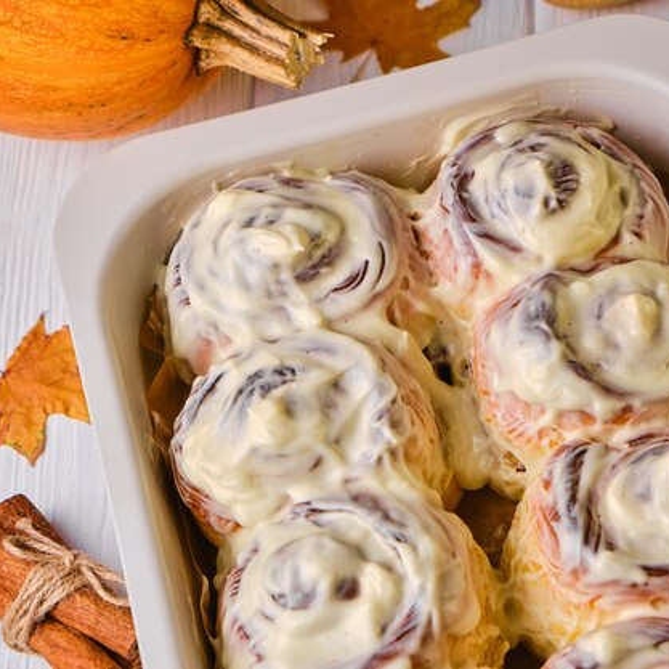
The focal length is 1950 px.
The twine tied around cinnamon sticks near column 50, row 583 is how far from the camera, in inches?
21.2

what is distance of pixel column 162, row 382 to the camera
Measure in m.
0.517

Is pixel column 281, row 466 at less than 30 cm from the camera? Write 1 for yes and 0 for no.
0

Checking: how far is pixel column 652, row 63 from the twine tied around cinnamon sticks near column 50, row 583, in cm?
21.8

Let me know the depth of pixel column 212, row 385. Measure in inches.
19.4

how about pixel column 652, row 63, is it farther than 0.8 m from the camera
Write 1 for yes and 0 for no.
0

